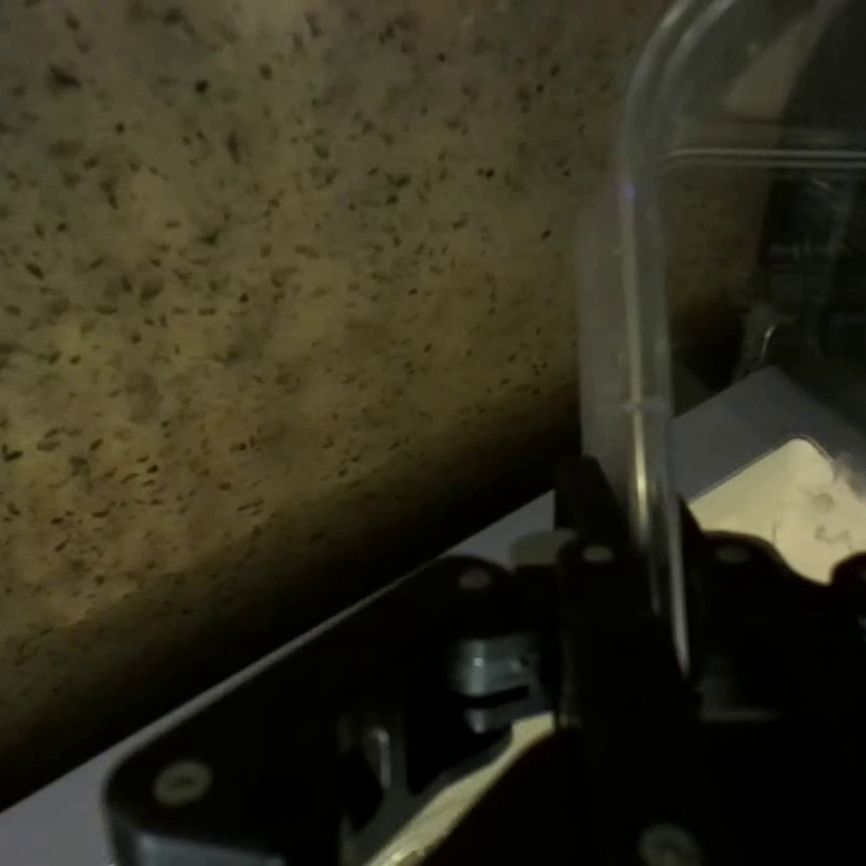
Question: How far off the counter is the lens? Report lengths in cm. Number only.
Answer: 16.3

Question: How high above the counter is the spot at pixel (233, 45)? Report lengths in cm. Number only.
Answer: 0.0

